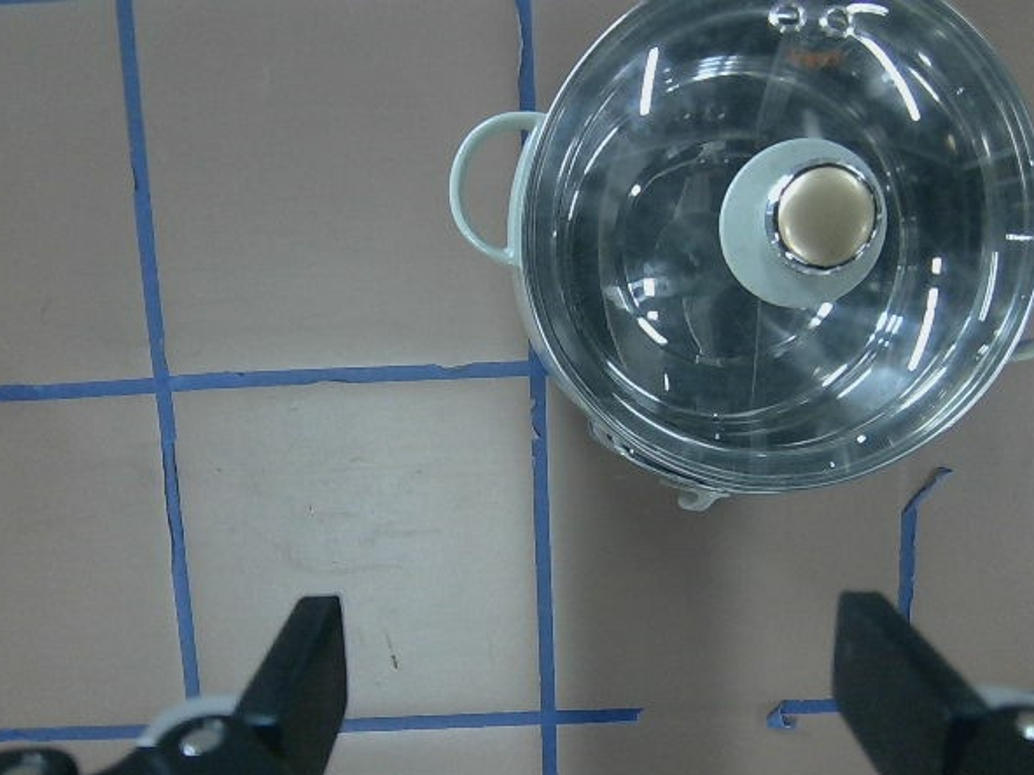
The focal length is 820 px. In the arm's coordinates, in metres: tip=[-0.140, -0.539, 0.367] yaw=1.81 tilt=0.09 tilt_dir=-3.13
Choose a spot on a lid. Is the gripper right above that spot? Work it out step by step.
Lid: at (784, 217)
Spot straight below the gripper: (548, 411)
Offset right in the picture ~ 0.088 m
Offset up in the picture ~ 0.095 m
Picture right, in the arm's axes = (cos(yaw), sin(yaw)) = (cos(1.81), sin(1.81)) = (-0.237, 0.972)
Picture up, in the arm's axes = (-sin(yaw), cos(yaw)) = (-0.972, -0.237)
Move = offset right * picture right + offset up * picture up = 0.088 * (-0.237, 0.972) + 0.095 * (-0.972, -0.237) = (-0.113, 0.063) m
Target = tip + move = (-0.140, -0.539) + (-0.113, 0.063) = (-0.253, -0.476) m
Length of the move = sqrt((-0.113)**2 + 0.063**2) = 0.129 m
Lined up (within 0.02 m)? 0.129 >= 0.02, so no
